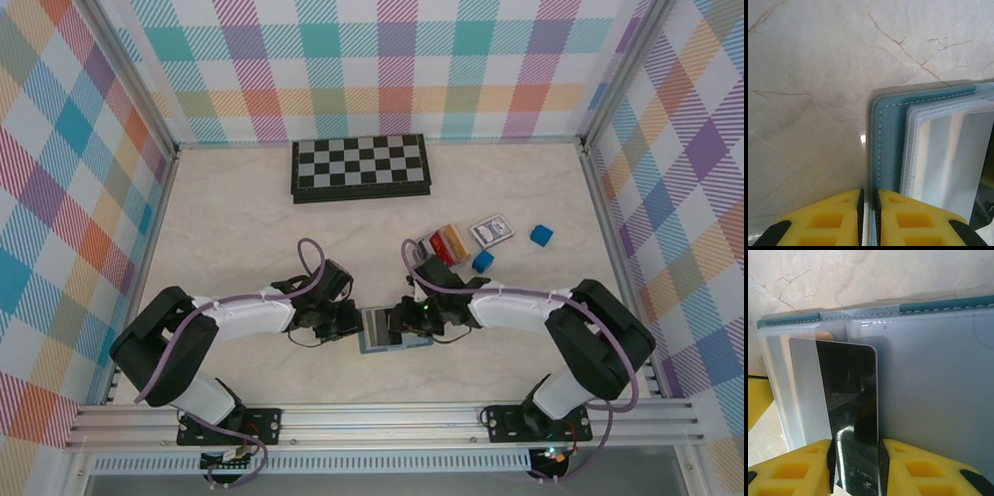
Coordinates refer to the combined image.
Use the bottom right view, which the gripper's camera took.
> Determine the distance from the card at <845, 383> to the spot at <758, 378>. (Unit: millimetres) Just the number.
86
> If I'm looking through this camera, how far away is the spot at <886, 275> (millimetres)? Just the number.
77
> Less than 45 mm from the camera: is that where the spot at <868, 362> is? Answer yes or no.
no
> Estimate the extra distance from the camera to the card at <845, 383> compared with the spot at <978, 365>. (Unit: millimetres) Just the number.
23
> How distant is the spot at <886, 275> from the spot at <978, 365> (millimetres)? Just the number.
46
> Which is more close to camera, the spot at <758, 378> or the spot at <921, 423>?
spot at <921, 423>
> dist the spot at <921, 423> to the spot at <868, 362> (millimetres)? Just the number.
32
